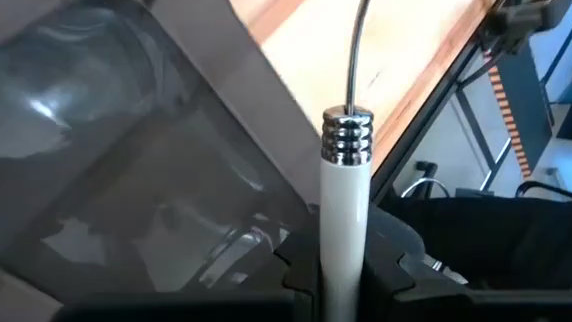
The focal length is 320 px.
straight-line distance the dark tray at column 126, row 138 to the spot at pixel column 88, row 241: 5.1 cm
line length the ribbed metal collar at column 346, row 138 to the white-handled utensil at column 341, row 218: 1.7 cm
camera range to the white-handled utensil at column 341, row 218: 6.9 cm
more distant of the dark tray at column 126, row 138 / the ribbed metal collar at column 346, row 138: the dark tray
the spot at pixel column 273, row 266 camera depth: 6.8 cm
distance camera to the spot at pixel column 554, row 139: 242.2 cm
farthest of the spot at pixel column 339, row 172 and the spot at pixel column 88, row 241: the spot at pixel column 88, row 241
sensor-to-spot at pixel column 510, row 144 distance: 205.4 cm
